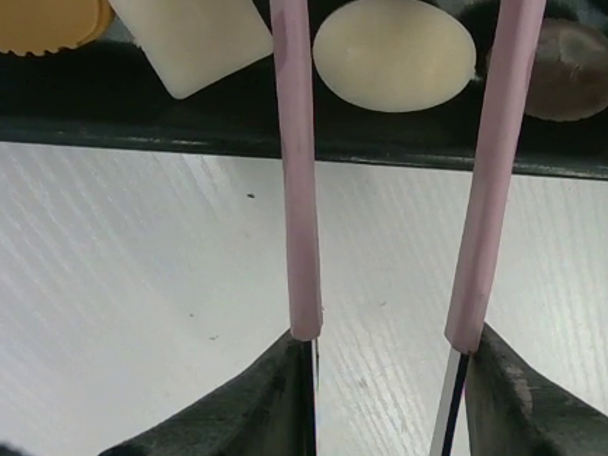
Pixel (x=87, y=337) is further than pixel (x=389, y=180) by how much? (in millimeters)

29

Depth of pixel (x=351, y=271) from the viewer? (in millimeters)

199

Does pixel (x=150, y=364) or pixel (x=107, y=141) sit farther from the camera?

pixel (x=150, y=364)

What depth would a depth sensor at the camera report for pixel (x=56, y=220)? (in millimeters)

186

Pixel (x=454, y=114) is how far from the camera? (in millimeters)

155

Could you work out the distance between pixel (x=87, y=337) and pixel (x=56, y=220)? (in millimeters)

45

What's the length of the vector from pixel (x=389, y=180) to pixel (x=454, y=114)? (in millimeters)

33

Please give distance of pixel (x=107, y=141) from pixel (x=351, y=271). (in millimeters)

87

